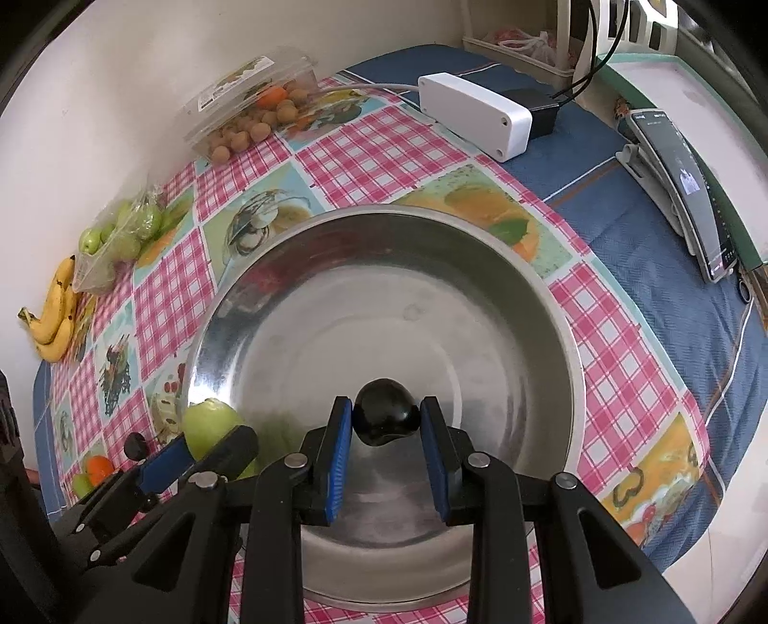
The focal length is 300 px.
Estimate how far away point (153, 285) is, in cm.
24.8
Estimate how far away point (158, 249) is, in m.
0.264
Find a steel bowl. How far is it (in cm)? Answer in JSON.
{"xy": [417, 297], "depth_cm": 17.7}
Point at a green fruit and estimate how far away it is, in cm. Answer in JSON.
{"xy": [211, 419], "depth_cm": 13.6}
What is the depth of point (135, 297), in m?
0.253
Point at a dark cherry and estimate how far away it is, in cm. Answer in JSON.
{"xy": [385, 414], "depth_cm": 11.3}
